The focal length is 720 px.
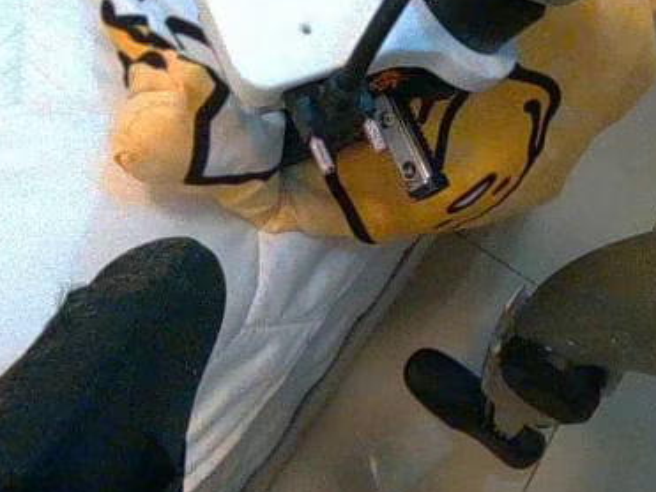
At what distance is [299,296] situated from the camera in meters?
0.327

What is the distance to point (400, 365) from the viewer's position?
32.90 inches

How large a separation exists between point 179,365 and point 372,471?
0.751 metres

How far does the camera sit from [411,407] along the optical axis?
82.2 centimetres

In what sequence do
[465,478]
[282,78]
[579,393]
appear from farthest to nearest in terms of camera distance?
1. [465,478]
2. [579,393]
3. [282,78]

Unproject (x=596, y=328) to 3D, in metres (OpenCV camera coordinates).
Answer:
(0.165, 0.051, 0.434)

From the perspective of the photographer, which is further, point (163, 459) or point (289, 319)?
point (289, 319)

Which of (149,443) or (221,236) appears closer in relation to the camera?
(149,443)

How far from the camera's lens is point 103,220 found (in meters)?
0.270

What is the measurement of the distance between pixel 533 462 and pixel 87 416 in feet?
2.634

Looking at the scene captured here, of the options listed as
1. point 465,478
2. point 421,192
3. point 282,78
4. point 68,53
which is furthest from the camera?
point 465,478

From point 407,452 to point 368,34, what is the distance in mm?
687

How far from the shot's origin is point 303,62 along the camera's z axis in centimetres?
19.3

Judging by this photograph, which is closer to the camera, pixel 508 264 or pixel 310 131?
pixel 310 131

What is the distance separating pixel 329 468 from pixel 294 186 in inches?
22.26

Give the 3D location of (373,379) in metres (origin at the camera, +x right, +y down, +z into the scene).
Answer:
(0.054, 0.152, 0.829)

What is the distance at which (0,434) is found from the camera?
0.064 m

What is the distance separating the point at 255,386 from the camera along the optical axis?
1.067ft

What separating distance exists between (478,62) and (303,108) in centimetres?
6.4

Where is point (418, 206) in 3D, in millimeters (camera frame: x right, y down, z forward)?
(40, -17, 319)

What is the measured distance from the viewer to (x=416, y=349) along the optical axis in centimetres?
84.1

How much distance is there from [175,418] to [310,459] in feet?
2.438

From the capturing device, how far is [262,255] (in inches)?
11.92
